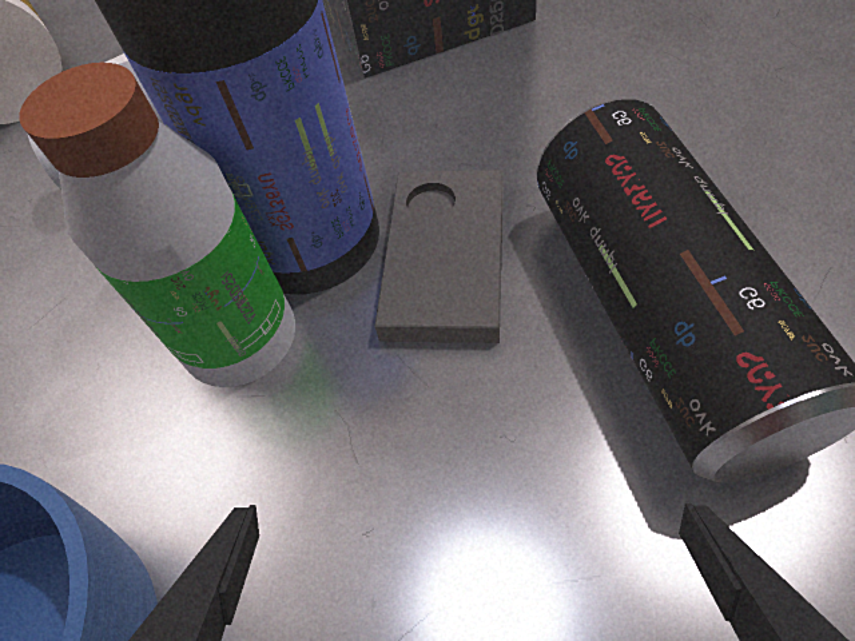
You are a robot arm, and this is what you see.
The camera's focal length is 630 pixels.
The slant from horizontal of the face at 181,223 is 65°.
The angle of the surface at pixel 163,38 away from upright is 0°.
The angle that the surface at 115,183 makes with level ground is 65°.
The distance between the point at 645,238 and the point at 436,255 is 3.3 inches.
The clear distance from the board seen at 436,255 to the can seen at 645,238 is 0.7 inches.
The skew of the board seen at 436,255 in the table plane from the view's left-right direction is 85°.
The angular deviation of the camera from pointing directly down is 34°.
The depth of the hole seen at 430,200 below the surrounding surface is 0.2 inches.
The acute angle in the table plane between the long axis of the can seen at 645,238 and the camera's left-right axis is 74°.
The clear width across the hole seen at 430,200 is 0.8 inches.
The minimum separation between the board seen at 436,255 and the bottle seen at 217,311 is 1.4 inches.
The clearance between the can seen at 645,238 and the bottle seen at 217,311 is 4.3 inches.
